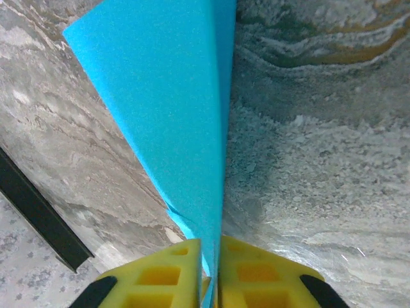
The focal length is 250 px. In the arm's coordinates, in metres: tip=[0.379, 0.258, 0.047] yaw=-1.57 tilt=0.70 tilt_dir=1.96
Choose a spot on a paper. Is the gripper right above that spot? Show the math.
Paper: pixel (173, 109)
Where the gripper would land: (248, 200)
Error right in the image ≈ -0.032 m
Error up in the image ≈ 0.039 m
Image right, in the arm's axes = (cos(yaw), sin(yaw)) = (cos(-1.57), sin(-1.57)) = (0.001, -1.000)
Image up, in the arm's axes = (-sin(yaw), cos(yaw)) = (1.000, 0.001)
Move = error right × image right + error up × image up = -0.032 × (0.001, -1.000) + 0.039 × (1.000, 0.001) = (0.039, 0.032) m
Goal = tip + move = (0.379, 0.258) + (0.039, 0.032) = (0.418, 0.290) m
Length of the move = √(0.039² + 0.032²) = 0.050 m
Lined up (within 0.02 m)? 0.050 ≥ 0.02, so no
